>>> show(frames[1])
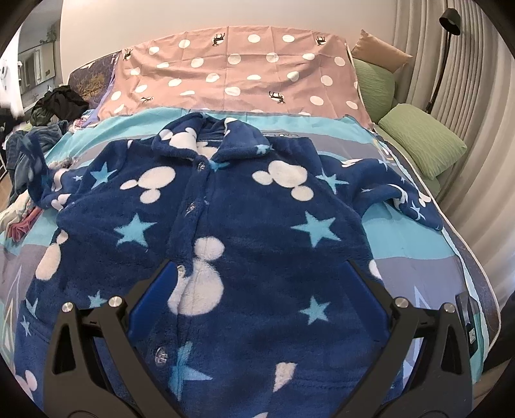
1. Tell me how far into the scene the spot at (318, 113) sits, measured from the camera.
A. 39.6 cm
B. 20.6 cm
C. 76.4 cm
C
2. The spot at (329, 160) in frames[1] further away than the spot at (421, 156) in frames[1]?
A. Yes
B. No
B
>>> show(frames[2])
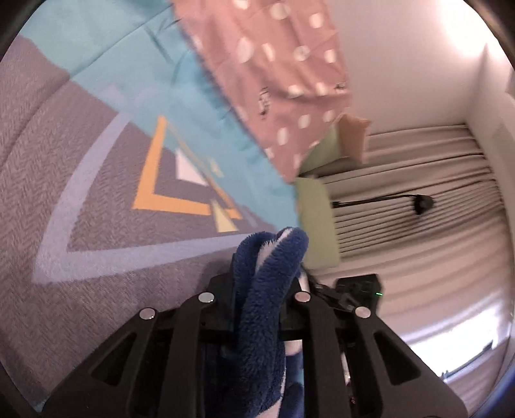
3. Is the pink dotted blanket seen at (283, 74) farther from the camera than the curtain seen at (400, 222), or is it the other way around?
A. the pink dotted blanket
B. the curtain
B
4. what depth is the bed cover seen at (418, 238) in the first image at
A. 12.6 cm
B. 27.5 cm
B
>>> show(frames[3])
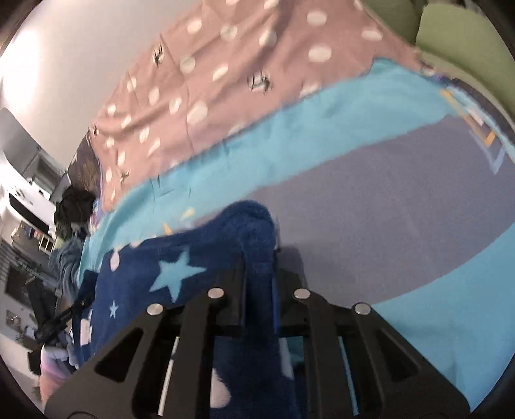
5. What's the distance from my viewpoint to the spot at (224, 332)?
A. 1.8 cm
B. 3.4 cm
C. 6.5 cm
C
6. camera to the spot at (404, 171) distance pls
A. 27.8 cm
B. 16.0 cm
B
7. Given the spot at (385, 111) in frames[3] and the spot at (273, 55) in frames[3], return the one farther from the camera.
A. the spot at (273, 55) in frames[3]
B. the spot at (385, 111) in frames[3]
A
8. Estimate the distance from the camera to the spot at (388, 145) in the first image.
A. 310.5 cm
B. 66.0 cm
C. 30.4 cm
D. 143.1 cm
B
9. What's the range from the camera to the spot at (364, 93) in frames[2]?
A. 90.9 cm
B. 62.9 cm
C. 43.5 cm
A
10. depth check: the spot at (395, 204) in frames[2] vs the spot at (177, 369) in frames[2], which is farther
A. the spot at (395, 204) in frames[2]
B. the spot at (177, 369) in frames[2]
A
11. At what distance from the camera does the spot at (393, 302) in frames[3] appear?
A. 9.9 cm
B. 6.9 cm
A
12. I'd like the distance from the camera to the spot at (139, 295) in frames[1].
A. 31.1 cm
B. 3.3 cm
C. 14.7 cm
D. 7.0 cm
D
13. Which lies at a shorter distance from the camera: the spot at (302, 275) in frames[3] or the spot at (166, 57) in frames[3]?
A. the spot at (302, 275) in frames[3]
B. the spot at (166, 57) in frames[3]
A
